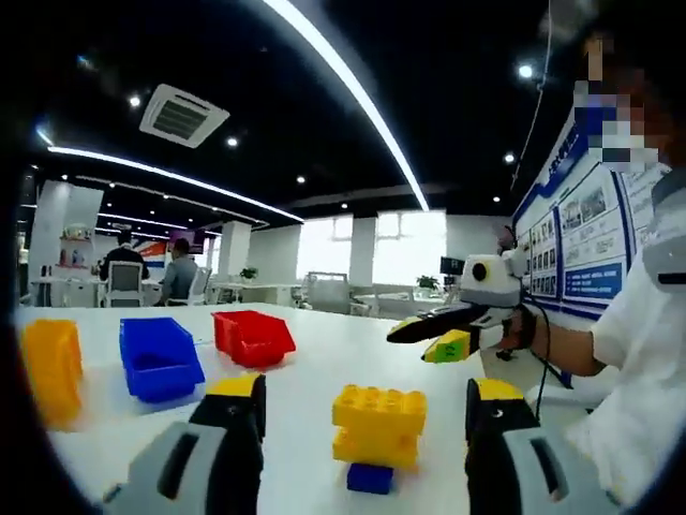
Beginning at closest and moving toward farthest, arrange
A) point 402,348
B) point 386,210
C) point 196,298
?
1. point 402,348
2. point 196,298
3. point 386,210

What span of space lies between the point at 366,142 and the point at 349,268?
2997 mm

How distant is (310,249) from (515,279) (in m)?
5.58

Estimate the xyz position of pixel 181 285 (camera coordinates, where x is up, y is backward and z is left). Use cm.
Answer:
(-8.9, -177.3, 178.9)

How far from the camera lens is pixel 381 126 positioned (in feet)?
6.62

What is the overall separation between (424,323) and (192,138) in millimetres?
3003

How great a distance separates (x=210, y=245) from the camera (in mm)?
5480

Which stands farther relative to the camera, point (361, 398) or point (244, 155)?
point (244, 155)

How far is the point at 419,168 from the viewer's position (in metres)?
3.38

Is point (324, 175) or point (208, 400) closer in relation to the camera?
point (208, 400)

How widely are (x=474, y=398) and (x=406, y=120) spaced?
9.613 ft

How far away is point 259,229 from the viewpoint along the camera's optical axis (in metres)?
5.96

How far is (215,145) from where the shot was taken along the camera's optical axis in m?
2.39

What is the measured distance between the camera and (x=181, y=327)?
0.26m

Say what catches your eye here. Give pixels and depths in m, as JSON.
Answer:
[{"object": "white worktop", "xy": [322, 370], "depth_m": 0.373}]

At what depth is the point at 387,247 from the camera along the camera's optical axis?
500.8 cm

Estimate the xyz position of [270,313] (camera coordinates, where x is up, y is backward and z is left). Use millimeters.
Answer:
(-160, -928, 384)

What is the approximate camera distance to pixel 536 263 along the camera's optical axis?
2648 millimetres
